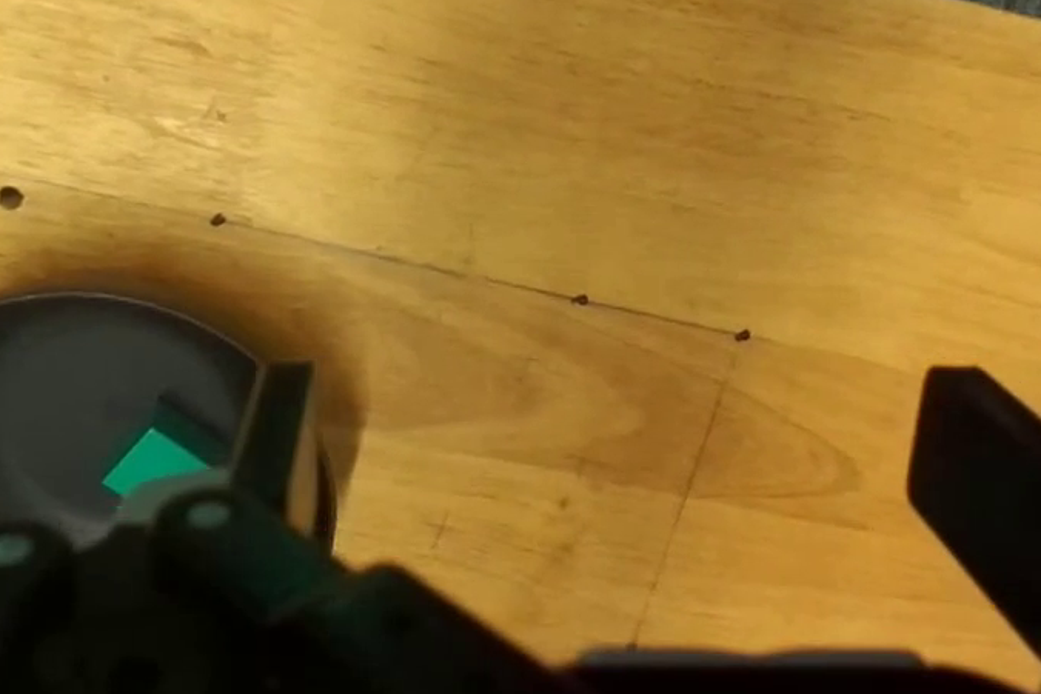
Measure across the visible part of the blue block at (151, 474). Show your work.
Physical span: about 3.1 cm
Endpoints: (127, 499), (181, 445)
Span in the image = sqrt((181 - 127)^2 + (499 - 445)^2) = 76 px
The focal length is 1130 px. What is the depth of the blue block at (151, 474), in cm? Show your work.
Distance from the camera = focal length * physical span / span in the image = 1130 * 3.1 / 76 = 46.1 cm
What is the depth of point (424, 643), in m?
0.088
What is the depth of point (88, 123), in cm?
41.6
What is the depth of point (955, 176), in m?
0.432
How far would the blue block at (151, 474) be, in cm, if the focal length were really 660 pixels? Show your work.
Distance from the camera = focal length * physical span / span in the image = 660 * 3.1 / 76 = 26.9 cm
